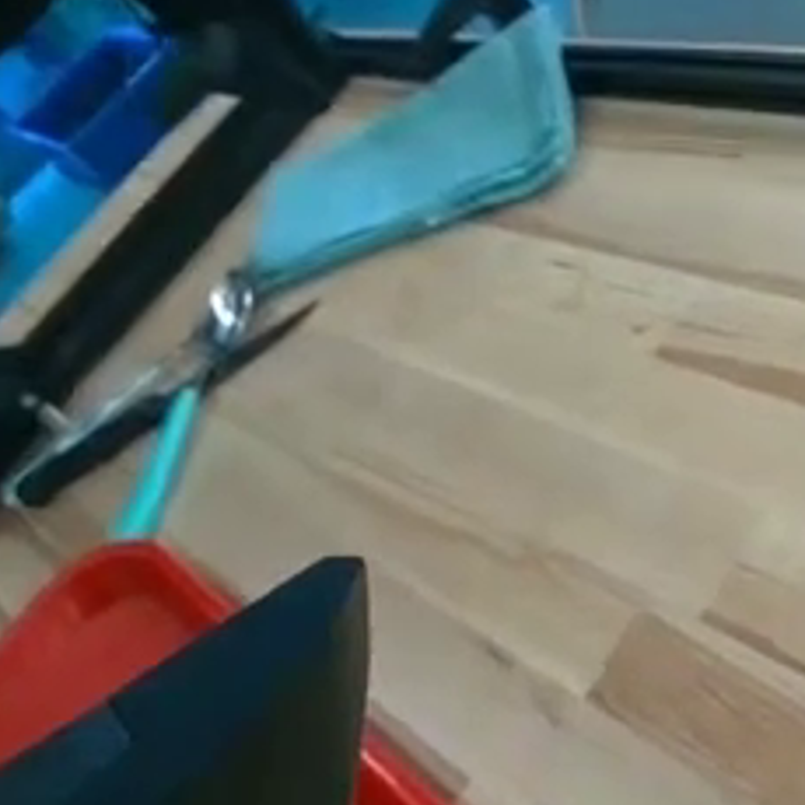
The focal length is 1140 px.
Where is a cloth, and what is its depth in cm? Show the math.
Location: (474, 141)
Edges: (254, 281), (564, 83)
Span in the image = √((564 − 254)² + (281 − 83)²) = 368 px
Real span ≈ 22.1 cm
Distance from the camera = focal length × real span / span in the image = 1140 × 22.1 / 368 = 68.5 cm
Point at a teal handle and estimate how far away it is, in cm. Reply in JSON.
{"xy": [162, 470], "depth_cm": 61.1}
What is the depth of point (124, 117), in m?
3.213
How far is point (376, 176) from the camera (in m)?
0.674
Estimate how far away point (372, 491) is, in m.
0.521
